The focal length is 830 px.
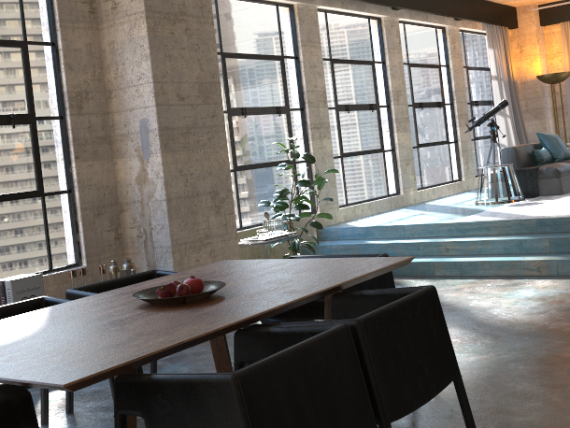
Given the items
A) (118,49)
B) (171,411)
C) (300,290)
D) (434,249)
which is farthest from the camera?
(434,249)

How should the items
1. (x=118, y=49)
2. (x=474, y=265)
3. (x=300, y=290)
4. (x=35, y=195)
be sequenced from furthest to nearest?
(x=474, y=265) > (x=118, y=49) > (x=35, y=195) > (x=300, y=290)

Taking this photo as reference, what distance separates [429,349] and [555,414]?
998 mm

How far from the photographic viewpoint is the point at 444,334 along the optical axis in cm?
360

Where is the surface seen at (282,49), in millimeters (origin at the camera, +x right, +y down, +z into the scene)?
(-27, -1935, 9636)

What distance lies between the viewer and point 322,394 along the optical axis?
2.82 meters

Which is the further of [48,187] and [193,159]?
[193,159]

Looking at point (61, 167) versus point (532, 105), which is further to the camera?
point (532, 105)

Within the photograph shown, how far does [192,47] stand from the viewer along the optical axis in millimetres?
7323

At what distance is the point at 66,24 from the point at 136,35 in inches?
23.5

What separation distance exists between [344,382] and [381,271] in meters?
1.29

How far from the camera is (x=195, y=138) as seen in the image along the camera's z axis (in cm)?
731

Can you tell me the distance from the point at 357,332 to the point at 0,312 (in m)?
2.18

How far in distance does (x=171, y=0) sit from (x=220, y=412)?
527 cm

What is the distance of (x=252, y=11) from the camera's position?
920cm

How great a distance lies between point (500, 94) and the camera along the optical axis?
14799 mm

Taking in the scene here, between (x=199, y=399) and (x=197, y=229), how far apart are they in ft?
15.6

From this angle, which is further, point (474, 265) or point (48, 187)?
point (474, 265)

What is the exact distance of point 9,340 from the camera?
328cm

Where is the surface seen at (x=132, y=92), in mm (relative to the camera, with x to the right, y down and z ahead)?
(-1316, -1042, 7041)

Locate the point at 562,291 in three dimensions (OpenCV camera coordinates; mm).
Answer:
(2282, 628, 6985)

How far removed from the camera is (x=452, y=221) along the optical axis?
900 centimetres

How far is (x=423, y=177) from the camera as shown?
12.6m
